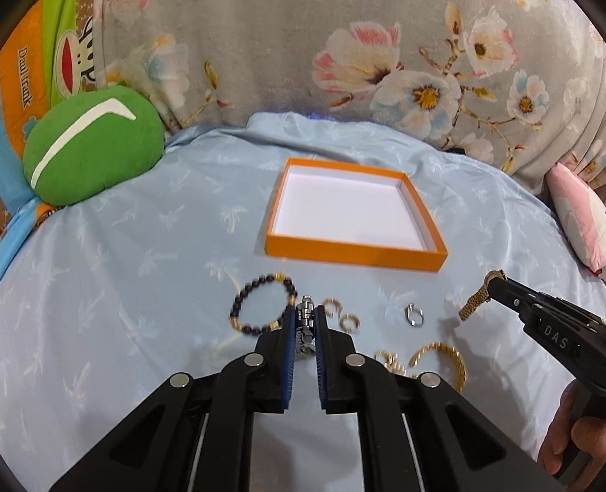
1. Judging from the image, how far is pixel <443, 215> from pixel <403, 271>?
a: 9 cm b: 17 cm c: 61 cm d: 32 cm
b
2. What's the camera depth reading for pixel <224, 239>?
a: 129 cm b: 279 cm c: 27 cm d: 60 cm
c
3. Where along the depth axis is pixel <403, 271>, counting from the camera?
a: 10 cm b: 6 cm c: 26 cm d: 16 cm
c
